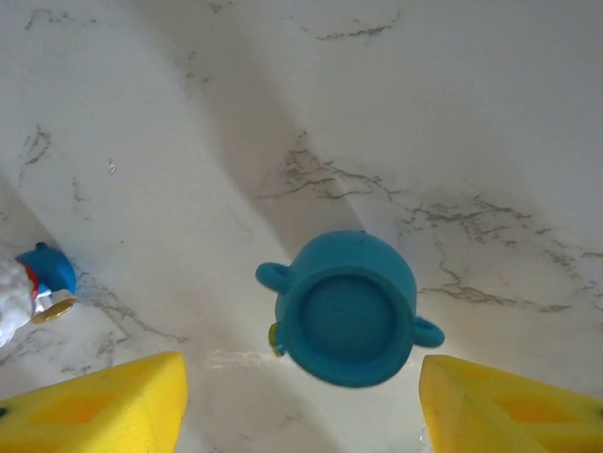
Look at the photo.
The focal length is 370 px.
fingertips to the white toy @ (x=24, y=293) = 7.8 cm
fingertips to the blue toy @ (x=347, y=321) = 3.4 cm
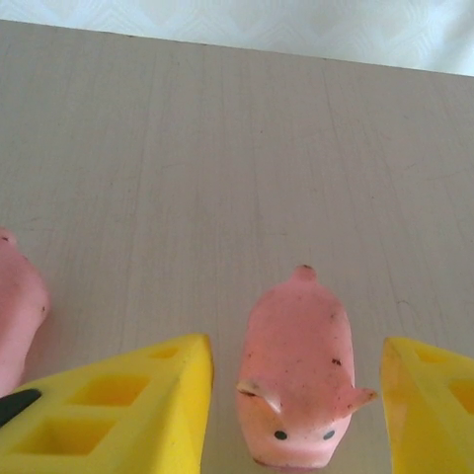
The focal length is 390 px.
fingertips to the pink pig @ (x=294, y=380) = 1.0 cm
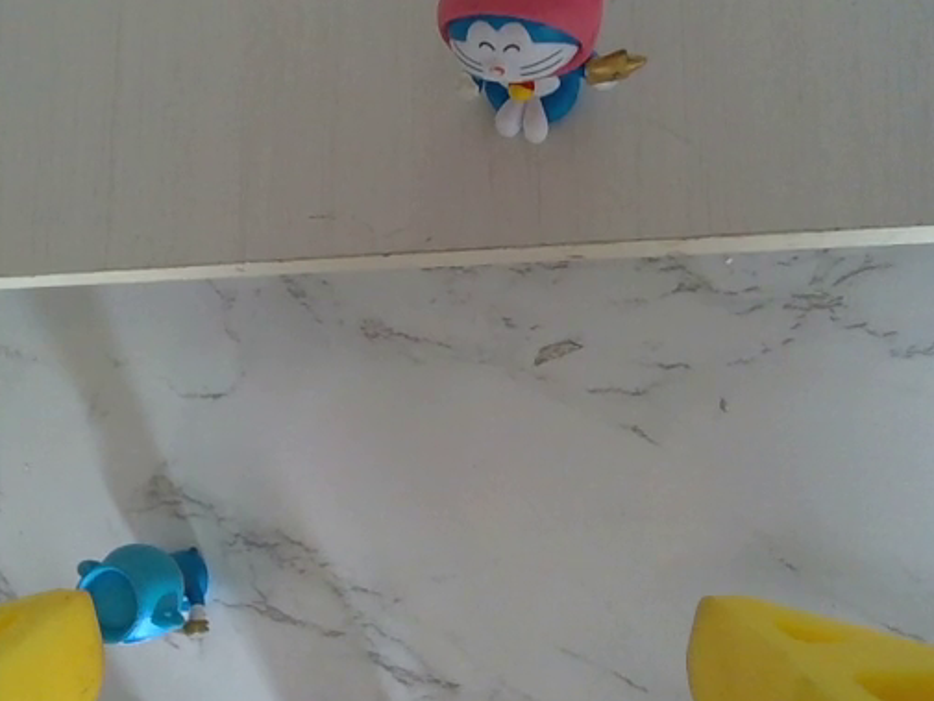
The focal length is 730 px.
fingertips to the blue toy @ (x=143, y=592) = 13.9 cm
